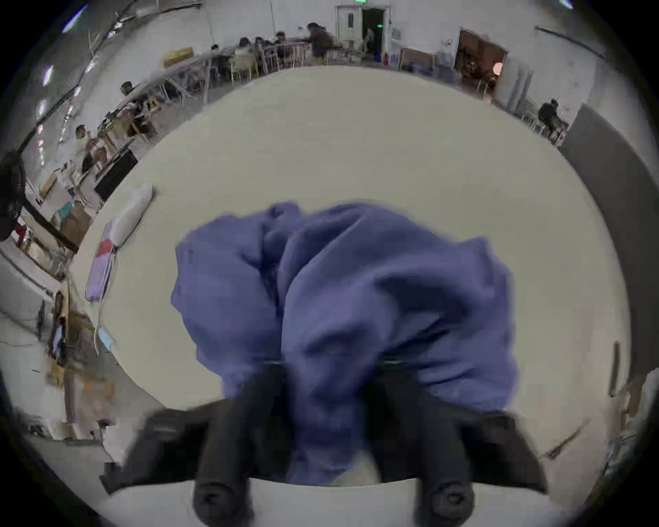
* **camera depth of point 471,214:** 204 millimetres
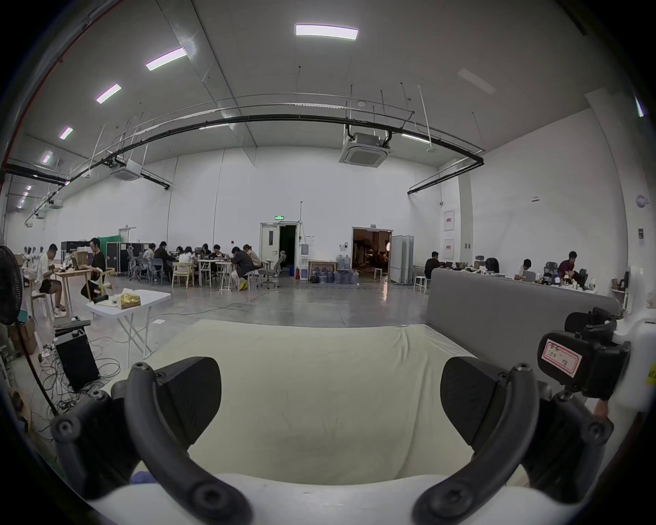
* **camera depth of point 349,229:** 7379 millimetres
